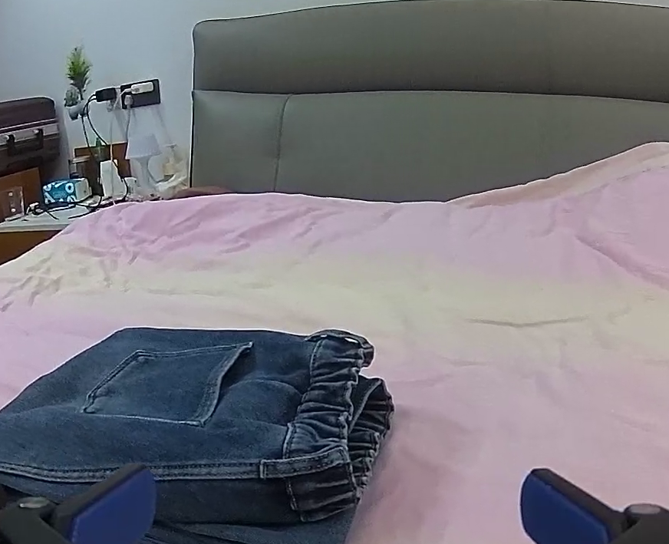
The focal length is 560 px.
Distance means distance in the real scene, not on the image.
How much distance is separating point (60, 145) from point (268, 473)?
200.2 centimetres

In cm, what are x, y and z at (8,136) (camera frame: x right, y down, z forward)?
(-113.0, -49.6, 172.4)

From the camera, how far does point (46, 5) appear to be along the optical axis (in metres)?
1.819

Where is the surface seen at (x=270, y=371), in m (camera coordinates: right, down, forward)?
(-0.053, 0.081, 0.463)

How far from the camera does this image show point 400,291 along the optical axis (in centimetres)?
70.9

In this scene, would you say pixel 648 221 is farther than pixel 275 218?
No

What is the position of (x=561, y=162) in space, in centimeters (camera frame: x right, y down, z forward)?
(46.2, -23.3, 109.9)

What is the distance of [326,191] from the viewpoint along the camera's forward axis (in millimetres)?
1314

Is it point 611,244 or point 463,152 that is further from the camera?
point 463,152

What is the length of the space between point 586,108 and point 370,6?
582 millimetres

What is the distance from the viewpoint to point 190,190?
143.7cm

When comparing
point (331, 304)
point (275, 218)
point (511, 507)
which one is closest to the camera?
point (511, 507)

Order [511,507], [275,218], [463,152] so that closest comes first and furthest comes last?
[511,507] < [275,218] < [463,152]

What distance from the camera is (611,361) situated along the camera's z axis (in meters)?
0.516

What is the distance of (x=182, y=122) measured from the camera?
1.741 meters

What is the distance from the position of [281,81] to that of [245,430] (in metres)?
1.212

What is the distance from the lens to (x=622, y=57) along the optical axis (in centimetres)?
107.2

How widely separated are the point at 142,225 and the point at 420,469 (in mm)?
771

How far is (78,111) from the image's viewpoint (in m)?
1.885

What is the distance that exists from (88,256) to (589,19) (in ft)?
3.722

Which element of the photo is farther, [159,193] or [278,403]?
[159,193]

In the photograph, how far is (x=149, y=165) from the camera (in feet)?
5.809

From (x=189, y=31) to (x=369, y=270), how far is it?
125.9cm
